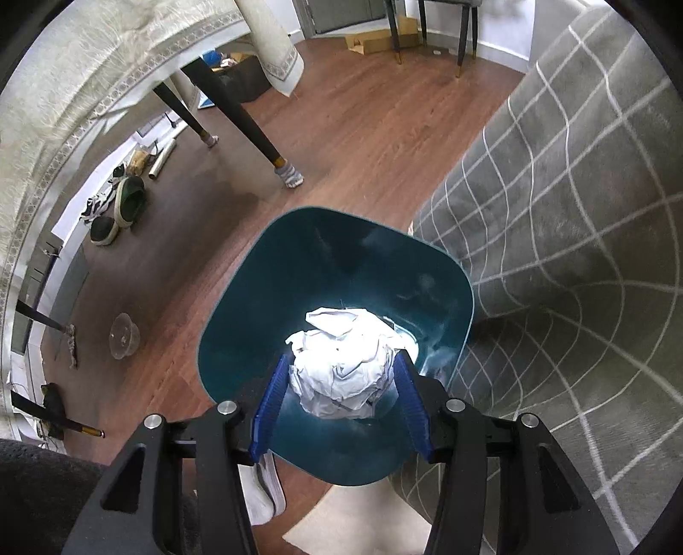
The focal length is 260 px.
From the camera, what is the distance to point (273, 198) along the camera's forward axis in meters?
0.67

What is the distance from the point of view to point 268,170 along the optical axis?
28.16 inches

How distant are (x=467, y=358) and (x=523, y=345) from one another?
4.25 inches

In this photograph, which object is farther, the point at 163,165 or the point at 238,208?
the point at 163,165

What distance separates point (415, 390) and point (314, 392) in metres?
0.04

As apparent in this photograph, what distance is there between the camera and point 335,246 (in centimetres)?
32.2

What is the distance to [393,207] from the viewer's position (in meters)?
0.59

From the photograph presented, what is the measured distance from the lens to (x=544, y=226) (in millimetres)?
101

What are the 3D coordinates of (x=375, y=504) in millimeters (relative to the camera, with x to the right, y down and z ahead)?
(65, 407, 364)

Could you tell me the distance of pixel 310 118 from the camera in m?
0.79

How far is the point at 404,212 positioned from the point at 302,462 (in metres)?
0.54

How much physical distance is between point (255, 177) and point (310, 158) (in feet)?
0.59

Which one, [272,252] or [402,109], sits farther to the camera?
[402,109]

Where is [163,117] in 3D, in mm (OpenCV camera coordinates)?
(-991, -953, 974)

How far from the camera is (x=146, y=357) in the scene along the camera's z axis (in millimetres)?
576

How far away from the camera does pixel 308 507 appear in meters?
0.38

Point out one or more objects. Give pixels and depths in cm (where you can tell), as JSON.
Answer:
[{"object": "teal bin", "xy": [341, 265], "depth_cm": 37.2}, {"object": "crumpled paper ball", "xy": [341, 363], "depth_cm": 10.2}, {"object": "checked cloth", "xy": [576, 214]}]
